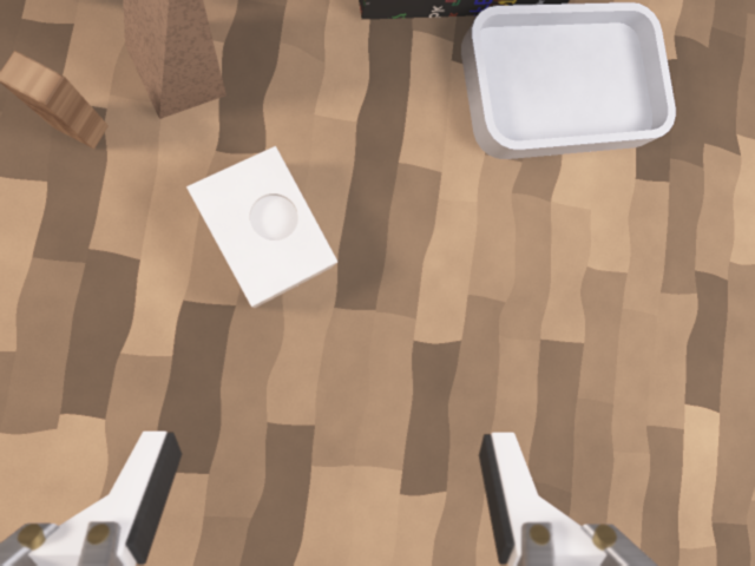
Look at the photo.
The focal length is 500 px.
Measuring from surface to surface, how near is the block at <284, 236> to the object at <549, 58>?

119 millimeters

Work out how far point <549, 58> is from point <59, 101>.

280 millimeters

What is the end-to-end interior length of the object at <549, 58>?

121 millimeters

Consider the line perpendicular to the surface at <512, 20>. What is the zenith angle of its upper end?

89°

